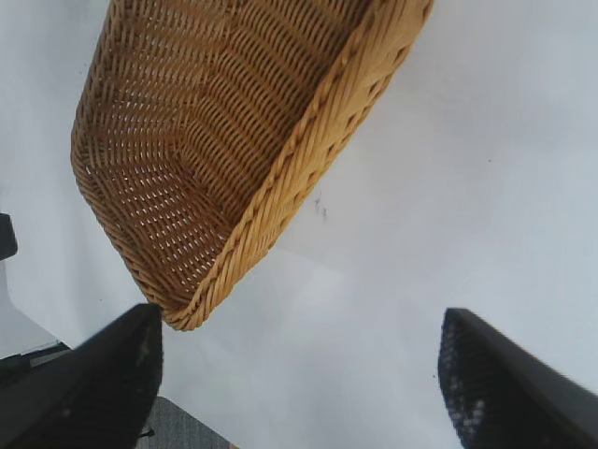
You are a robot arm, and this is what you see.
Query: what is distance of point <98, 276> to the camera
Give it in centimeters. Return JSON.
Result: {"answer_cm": 52.7}
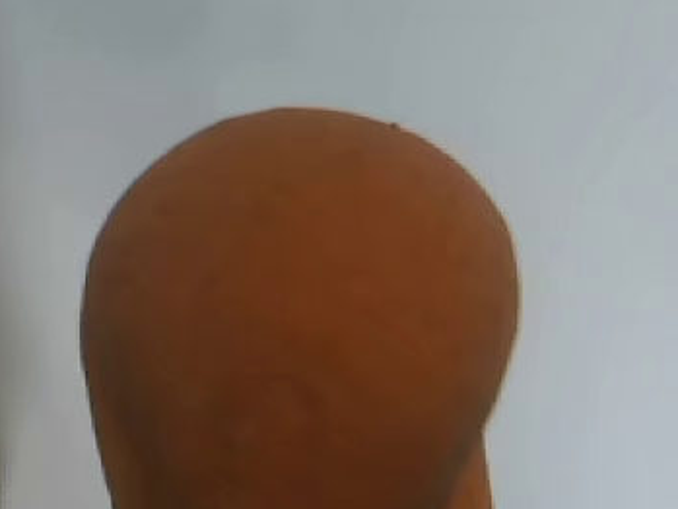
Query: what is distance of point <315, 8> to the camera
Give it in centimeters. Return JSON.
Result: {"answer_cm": 32.1}
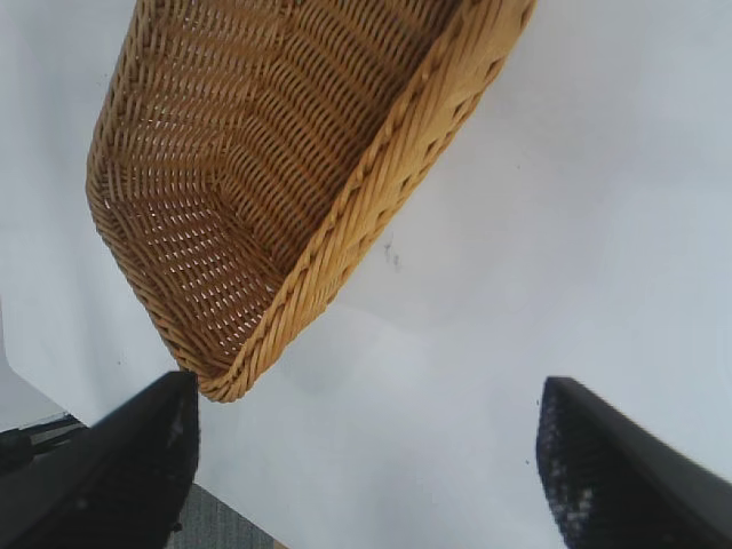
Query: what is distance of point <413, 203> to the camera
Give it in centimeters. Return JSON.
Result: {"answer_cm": 31.6}
